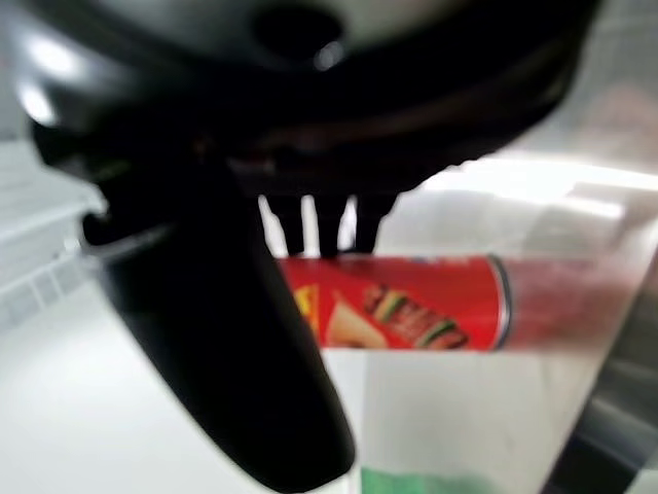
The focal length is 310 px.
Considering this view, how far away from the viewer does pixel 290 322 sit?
6.1 cm

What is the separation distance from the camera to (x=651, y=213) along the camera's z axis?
118 mm

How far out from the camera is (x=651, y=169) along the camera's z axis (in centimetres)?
11.7

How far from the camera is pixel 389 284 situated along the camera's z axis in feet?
0.510

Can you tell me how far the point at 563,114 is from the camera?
16.8 centimetres

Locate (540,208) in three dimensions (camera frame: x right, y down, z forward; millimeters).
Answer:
(130, -30, 190)

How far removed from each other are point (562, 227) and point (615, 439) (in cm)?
10.5

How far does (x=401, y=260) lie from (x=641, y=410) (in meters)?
0.118

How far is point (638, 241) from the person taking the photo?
0.125 meters

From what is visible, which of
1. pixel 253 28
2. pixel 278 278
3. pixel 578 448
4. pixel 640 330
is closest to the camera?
pixel 253 28

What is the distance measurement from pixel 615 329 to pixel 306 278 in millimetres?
144

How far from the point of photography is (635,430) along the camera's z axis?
12.9 cm

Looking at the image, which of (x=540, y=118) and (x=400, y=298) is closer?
(x=540, y=118)

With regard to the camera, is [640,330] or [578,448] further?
[578,448]

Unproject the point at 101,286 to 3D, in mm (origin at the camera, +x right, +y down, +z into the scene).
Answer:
(-37, 5, 50)

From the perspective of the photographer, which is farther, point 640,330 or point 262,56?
point 640,330

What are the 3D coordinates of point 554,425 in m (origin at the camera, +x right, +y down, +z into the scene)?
(0.132, 0.098, 0.181)

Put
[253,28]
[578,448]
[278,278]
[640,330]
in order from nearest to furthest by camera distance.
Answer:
1. [253,28]
2. [278,278]
3. [640,330]
4. [578,448]

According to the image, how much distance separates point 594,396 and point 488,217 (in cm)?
14.0

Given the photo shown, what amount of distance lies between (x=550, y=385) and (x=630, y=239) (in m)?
0.100

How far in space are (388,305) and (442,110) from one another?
0.115 m

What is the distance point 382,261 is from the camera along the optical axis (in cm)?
16.4

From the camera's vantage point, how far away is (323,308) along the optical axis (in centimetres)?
15.5
